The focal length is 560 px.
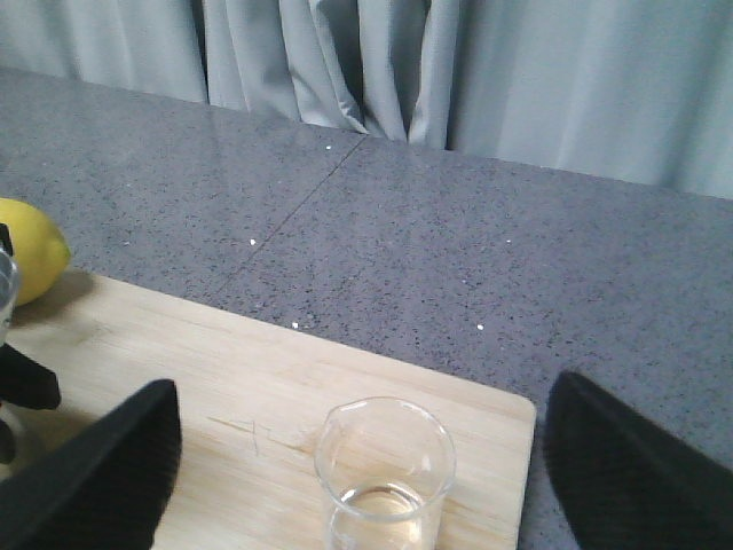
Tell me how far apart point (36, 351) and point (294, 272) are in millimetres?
165

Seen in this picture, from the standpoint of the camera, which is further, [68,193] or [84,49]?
[84,49]

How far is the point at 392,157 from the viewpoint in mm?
565

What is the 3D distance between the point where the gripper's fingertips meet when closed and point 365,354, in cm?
20.0

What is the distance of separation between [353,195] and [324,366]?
0.23 meters

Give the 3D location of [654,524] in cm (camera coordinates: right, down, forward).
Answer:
(4.0, 3.7, 8.0)

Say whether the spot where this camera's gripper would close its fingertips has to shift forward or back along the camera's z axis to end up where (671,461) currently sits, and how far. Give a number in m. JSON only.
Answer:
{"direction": "back", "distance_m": 0.035}

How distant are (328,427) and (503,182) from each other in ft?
1.23

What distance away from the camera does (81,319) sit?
1.088 ft

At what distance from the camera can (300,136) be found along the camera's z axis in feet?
1.95

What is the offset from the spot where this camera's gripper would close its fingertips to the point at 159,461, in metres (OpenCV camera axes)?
(-0.039, 0.004, -0.014)

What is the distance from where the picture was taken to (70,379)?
29.5 centimetres

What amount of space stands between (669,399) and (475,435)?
0.419ft

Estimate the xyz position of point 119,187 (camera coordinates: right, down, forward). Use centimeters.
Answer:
(-22.1, -6.6, 49.6)

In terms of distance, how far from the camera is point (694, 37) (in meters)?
0.46

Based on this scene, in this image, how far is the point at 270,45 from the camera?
597 mm

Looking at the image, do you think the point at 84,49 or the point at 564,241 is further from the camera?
the point at 84,49

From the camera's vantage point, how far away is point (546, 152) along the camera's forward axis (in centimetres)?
56.4

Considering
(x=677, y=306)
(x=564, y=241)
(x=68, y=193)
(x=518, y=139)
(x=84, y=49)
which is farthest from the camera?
(x=84, y=49)

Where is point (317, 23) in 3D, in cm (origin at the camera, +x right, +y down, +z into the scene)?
(-5.0, -22.5, 53.2)

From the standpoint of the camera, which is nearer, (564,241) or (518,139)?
(564,241)

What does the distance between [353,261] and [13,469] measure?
0.24 meters

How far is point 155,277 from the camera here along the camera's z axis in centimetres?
39.4

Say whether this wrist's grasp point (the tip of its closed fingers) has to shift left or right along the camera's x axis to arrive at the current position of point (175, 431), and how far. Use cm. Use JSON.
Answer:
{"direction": "left", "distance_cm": 3.9}

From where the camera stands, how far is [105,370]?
0.986 ft

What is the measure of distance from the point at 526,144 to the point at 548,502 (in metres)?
0.39

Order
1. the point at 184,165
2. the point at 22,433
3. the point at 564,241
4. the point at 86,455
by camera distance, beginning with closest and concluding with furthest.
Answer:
the point at 86,455 → the point at 22,433 → the point at 564,241 → the point at 184,165
